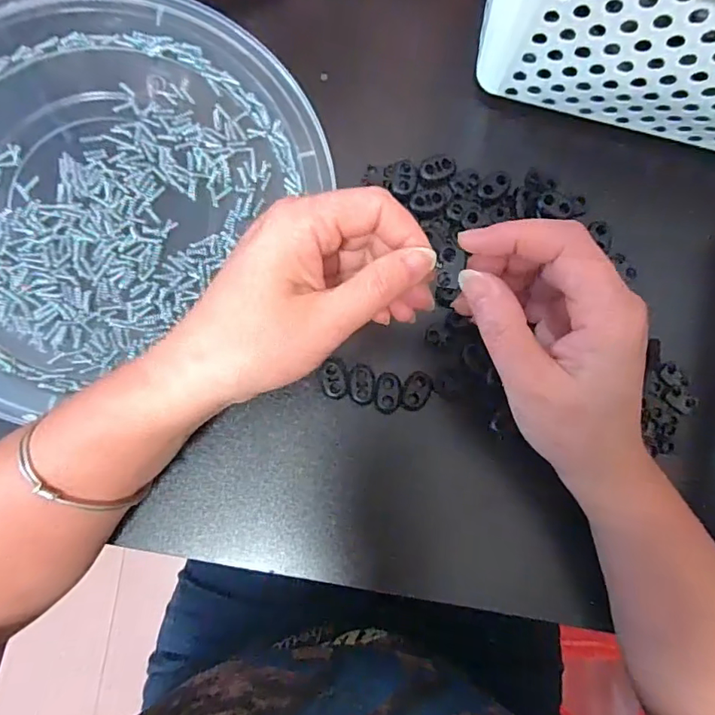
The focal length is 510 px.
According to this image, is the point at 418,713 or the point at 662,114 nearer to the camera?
the point at 418,713

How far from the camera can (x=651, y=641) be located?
0.245 m

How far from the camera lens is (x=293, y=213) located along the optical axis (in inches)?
7.75

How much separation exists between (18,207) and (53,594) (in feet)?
0.669

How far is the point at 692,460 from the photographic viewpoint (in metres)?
0.317

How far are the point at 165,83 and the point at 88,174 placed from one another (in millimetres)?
68

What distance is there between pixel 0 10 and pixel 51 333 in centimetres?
17.6

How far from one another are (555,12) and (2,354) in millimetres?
324

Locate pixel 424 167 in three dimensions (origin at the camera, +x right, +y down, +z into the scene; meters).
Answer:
(0.040, -0.110, 0.304)

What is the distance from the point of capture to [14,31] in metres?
0.304

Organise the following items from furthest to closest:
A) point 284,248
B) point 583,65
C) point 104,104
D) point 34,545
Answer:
point 104,104, point 583,65, point 34,545, point 284,248

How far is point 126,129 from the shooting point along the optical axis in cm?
30.1

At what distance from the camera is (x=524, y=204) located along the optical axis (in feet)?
0.982

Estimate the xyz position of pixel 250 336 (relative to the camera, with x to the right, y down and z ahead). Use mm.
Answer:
(-40, -7, 194)

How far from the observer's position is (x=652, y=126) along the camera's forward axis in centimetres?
30.1

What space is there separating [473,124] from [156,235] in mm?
205

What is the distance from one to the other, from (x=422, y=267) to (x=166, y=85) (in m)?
0.201

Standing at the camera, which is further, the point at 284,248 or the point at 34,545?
the point at 34,545

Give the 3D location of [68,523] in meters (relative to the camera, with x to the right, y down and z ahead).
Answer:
(-0.130, 0.076, 0.234)

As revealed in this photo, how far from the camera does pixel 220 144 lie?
30.2 cm

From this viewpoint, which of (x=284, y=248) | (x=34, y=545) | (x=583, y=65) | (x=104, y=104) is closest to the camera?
(x=284, y=248)

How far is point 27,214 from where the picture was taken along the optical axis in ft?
0.954

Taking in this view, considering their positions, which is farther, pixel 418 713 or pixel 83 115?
pixel 83 115
